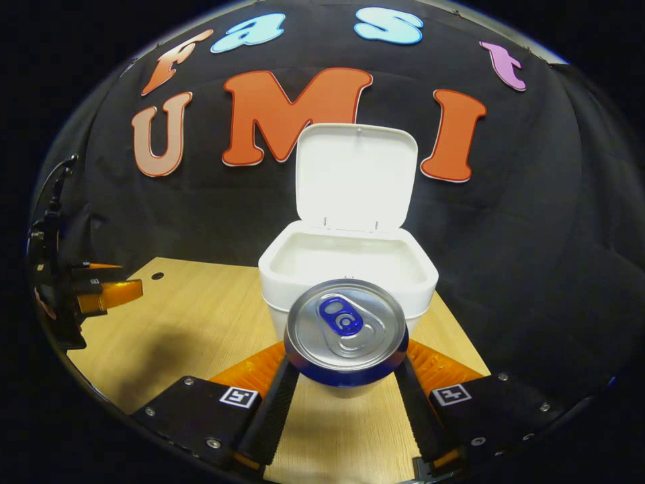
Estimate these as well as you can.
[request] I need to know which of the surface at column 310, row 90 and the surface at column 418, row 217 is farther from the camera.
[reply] The surface at column 418, row 217.
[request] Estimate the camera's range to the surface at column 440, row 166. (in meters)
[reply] Approx. 0.447 meters.
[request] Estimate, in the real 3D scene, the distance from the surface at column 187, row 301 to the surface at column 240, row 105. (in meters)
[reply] Approx. 0.570 meters.
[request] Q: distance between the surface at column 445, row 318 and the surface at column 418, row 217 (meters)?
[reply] Approx. 0.314 meters.
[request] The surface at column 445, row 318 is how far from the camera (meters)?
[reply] Approx. 0.447 meters.
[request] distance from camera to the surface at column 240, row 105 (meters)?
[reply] Approx. 0.378 meters.
